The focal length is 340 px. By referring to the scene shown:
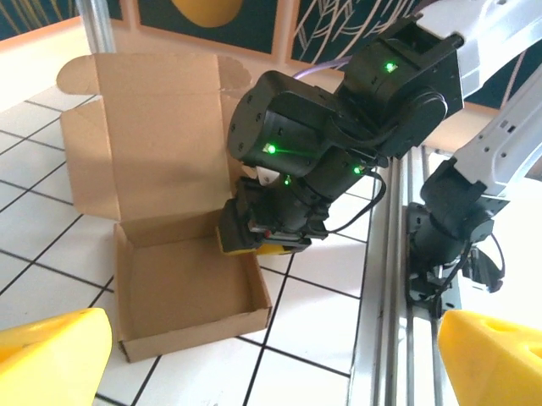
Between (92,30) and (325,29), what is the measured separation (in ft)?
1.72

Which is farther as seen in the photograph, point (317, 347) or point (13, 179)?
point (13, 179)

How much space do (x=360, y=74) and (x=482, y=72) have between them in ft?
0.29

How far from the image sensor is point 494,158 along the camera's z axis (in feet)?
1.19

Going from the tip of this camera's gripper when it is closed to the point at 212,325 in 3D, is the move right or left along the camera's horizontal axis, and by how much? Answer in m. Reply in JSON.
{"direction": "left", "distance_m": 0.059}

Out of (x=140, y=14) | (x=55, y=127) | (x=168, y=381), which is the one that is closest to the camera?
(x=168, y=381)

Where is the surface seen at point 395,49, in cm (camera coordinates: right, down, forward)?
(9.3, -11.6, 24.7)

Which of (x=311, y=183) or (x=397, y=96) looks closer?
(x=397, y=96)

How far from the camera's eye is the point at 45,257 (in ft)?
1.36

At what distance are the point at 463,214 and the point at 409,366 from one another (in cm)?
18.7

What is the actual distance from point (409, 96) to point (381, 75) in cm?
2.6

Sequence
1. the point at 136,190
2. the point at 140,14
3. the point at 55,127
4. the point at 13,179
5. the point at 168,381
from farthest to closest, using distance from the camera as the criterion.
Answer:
the point at 140,14
the point at 55,127
the point at 13,179
the point at 136,190
the point at 168,381

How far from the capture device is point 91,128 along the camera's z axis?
0.38m

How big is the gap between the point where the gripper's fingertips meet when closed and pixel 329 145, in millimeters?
192

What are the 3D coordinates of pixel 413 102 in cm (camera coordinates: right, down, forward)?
(10.1, -7.1, 23.3)

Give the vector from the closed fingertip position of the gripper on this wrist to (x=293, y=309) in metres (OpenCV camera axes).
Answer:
(0.028, 0.092, 0.313)

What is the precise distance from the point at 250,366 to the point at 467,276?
33.5 cm

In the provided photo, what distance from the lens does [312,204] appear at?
30.9 centimetres

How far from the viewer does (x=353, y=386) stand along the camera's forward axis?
0.35 meters

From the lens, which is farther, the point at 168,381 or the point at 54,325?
the point at 168,381

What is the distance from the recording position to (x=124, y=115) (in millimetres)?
396

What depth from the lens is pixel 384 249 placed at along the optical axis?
0.49m

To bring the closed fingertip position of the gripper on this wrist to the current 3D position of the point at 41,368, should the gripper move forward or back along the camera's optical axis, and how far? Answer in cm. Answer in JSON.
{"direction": "back", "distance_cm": 2.6}

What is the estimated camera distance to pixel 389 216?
547 millimetres

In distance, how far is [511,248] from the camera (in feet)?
1.75

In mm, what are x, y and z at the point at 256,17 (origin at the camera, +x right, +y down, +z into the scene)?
(-27, -375, 665)

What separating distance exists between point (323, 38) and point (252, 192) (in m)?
0.46
